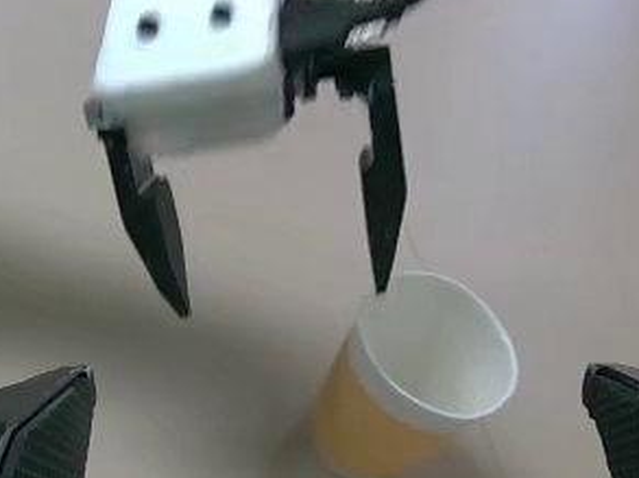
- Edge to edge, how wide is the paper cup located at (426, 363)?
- 6 centimeters
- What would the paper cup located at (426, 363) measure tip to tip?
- 10 centimeters
